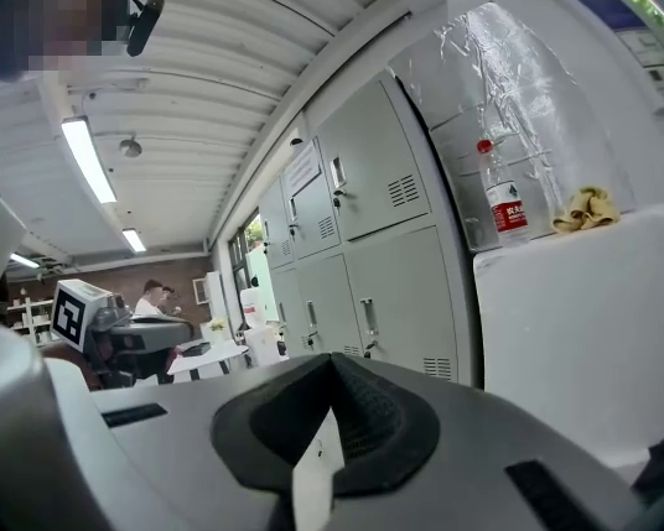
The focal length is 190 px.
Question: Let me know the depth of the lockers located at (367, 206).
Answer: Maybe 49.6 cm.

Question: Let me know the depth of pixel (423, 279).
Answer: Maybe 41.2 cm.

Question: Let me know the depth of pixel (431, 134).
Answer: Maybe 40.2 cm.

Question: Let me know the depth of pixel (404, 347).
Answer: Maybe 46.4 cm.

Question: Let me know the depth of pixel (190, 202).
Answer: Maybe 257.7 cm.

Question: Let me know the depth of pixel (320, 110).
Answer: Maybe 120.0 cm.

